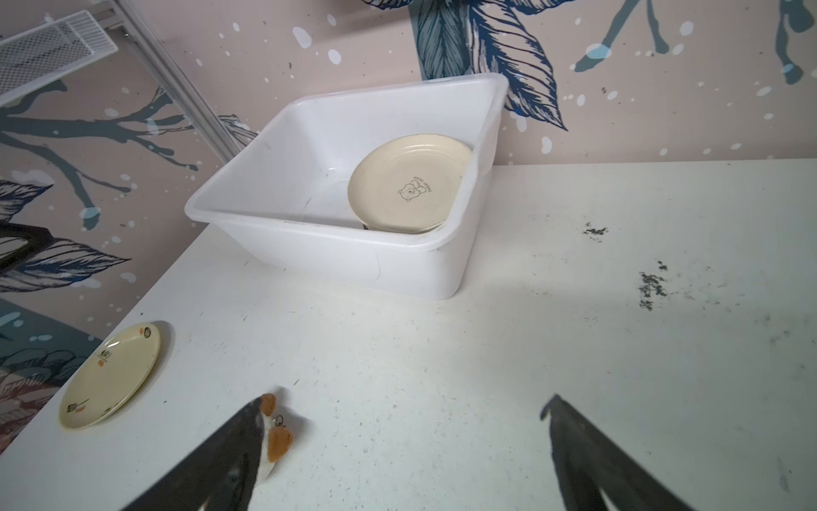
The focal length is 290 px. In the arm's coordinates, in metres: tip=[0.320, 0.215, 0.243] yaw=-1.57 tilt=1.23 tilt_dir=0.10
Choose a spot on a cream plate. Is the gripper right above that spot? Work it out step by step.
Cream plate: at (404, 182)
Where the gripper would land: (475, 490)
Error right in the picture: about -0.044 m
Error up in the picture: about 0.358 m
Picture right, in the arm's axes = (cos(yaw), sin(yaw)) = (cos(-1.57), sin(-1.57)) = (0.001, -1.000)
Picture up, in the arm's axes = (-sin(yaw), cos(yaw)) = (1.000, 0.001)
Move = error right * picture right + error up * picture up = -0.044 * (0.001, -1.000) + 0.358 * (1.000, 0.001) = (0.358, 0.044) m
New position = tip + move = (0.320, 0.215) + (0.358, 0.044) = (0.678, 0.259) m
Distance to move = sqrt(0.358^2 + 0.044^2) = 0.361 m
Lined up (within 0.02 m)? 0.361 >= 0.02, so no
